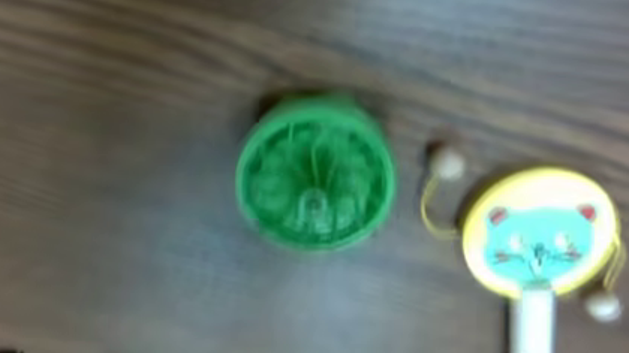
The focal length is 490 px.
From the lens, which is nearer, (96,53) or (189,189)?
(96,53)

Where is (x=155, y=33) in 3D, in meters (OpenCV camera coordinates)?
(-0.053, -0.047, 0.158)

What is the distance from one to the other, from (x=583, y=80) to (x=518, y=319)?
9.0 centimetres

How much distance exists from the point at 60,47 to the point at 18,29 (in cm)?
1.5

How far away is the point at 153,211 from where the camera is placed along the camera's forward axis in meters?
0.186

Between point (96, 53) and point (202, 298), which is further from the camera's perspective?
point (202, 298)

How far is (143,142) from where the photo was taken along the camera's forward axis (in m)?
0.174

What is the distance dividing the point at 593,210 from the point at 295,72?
0.110 m

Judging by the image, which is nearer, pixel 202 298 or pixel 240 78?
pixel 240 78

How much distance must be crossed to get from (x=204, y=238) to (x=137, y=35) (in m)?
0.080

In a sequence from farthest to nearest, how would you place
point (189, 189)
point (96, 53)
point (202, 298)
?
point (202, 298) > point (189, 189) > point (96, 53)

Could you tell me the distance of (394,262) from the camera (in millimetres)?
194

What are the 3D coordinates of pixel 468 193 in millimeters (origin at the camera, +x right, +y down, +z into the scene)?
(54, 6, 181)

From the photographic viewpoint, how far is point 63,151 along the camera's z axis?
0.575ft

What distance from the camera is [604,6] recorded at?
15.5 centimetres

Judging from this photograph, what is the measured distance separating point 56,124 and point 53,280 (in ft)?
0.245

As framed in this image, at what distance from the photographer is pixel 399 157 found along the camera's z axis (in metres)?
0.176

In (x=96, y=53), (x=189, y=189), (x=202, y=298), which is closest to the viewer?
(x=96, y=53)

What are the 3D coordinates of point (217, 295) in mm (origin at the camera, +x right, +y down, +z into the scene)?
(-42, 51, 203)

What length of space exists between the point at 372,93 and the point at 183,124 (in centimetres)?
6.6

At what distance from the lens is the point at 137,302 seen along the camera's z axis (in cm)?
20.5

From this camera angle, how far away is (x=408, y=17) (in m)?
0.156

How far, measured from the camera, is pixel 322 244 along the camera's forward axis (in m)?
0.160
